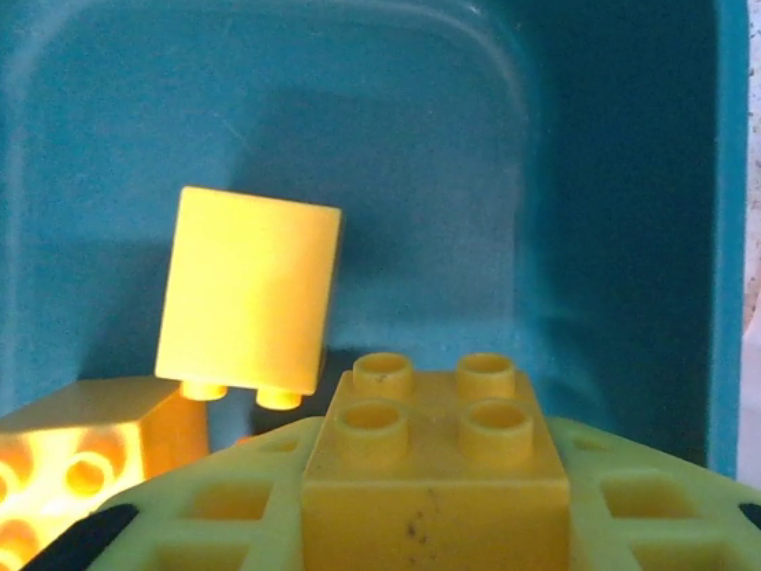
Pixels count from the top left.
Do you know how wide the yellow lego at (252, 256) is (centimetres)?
3.2 centimetres.

